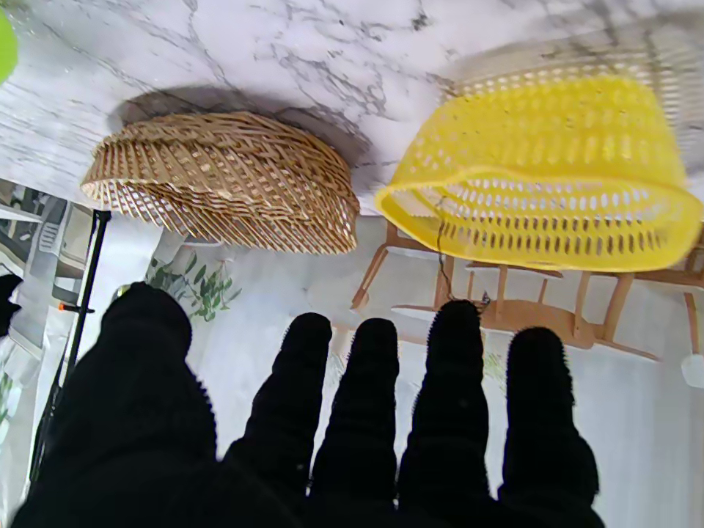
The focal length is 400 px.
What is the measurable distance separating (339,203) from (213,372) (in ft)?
2.280

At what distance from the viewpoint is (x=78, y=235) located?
53.59 inches

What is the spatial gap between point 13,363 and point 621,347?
1.965 m

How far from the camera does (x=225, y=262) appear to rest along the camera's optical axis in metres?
1.002

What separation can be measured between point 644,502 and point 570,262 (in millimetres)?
463

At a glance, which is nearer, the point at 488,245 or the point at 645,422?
the point at 488,245

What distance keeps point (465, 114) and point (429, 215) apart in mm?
106

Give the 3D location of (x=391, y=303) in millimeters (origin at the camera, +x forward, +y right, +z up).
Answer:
(772, 76, -76)

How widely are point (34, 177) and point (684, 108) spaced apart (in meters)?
0.932

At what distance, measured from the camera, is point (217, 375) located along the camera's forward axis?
88.5 centimetres

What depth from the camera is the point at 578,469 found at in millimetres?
98

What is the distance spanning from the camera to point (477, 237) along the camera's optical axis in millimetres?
332

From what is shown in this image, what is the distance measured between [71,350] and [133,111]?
3.136ft

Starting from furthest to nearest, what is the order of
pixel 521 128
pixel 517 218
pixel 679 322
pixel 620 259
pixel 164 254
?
pixel 164 254 > pixel 679 322 > pixel 517 218 > pixel 620 259 > pixel 521 128

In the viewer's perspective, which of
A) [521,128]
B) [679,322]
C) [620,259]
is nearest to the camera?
[521,128]

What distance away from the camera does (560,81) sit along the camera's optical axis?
204mm

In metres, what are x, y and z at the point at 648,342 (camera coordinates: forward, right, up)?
(0.619, 0.455, -0.120)

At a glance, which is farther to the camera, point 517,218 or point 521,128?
point 517,218

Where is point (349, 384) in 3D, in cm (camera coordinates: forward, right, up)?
(11.9, -0.1, -3.6)

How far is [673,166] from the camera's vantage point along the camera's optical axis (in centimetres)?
17.1

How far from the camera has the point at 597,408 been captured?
59.1 centimetres

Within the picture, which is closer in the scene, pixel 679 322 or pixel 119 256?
pixel 679 322

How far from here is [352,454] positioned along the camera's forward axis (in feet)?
0.342
